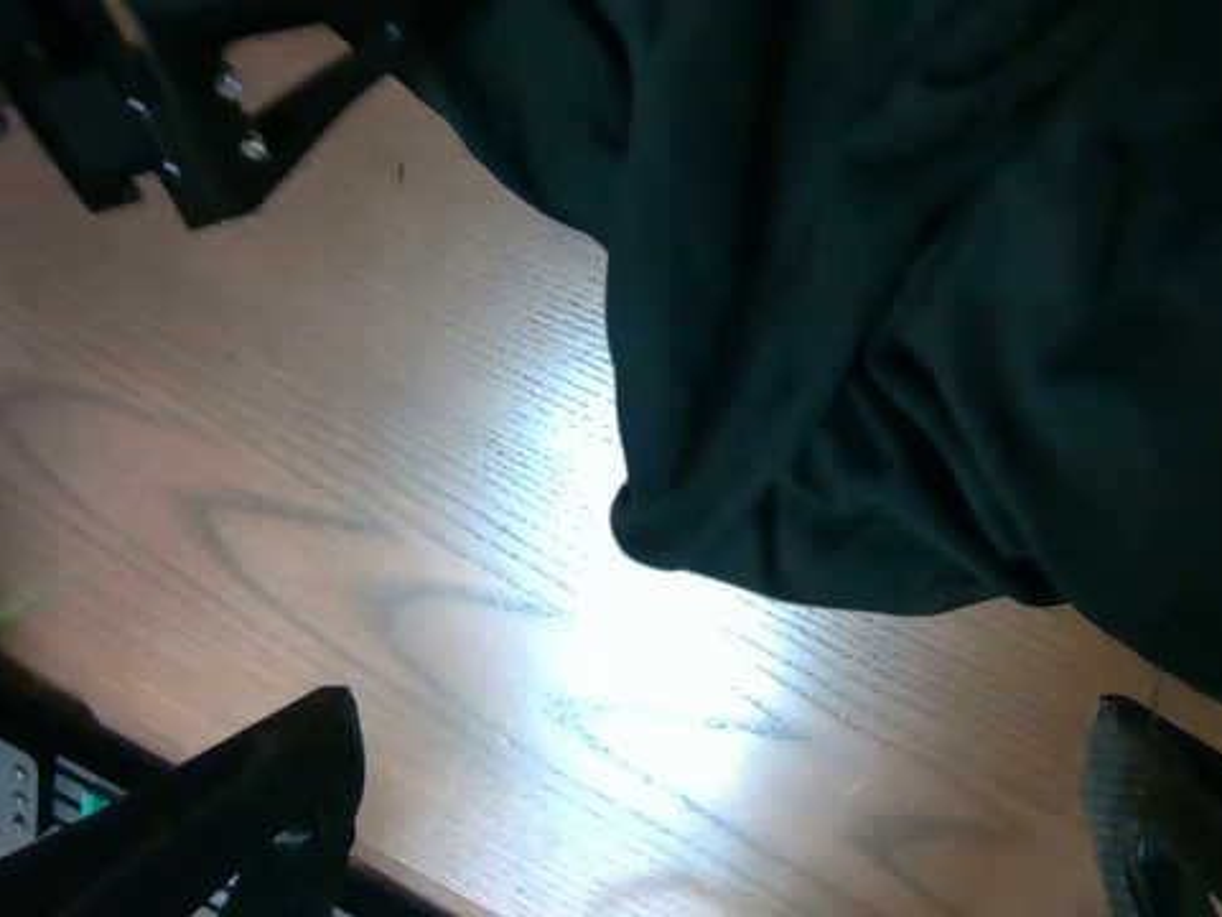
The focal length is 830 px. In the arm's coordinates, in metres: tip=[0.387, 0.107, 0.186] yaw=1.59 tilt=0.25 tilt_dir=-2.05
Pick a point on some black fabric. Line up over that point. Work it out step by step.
Black fabric: at (1078, 322)
Going straight down, the gripper lands at: (849, 394)
Offset right in the picture ~ 0.065 m
Offset up in the picture ~ 0.028 m
Picture right, in the arm's axes = (cos(yaw), sin(yaw)) = (cos(1.59), sin(1.59)) = (-0.019, 1.000)
Picture up, in the arm's axes = (-sin(yaw), cos(yaw)) = (-1.000, -0.019)
Move = offset right * picture right + offset up * picture up = 0.065 * (-0.019, 1.000) + 0.028 * (-1.000, -0.019) = (-0.029, 0.064) m
New position = tip + move = (0.387, 0.107) + (-0.029, 0.064) = (0.358, 0.171) m
Distance to move = sqrt((-0.029)**2 + 0.064**2) = 0.070 m
Lined up before the move (within 0.02 m)? 0.070 >= 0.02, so no
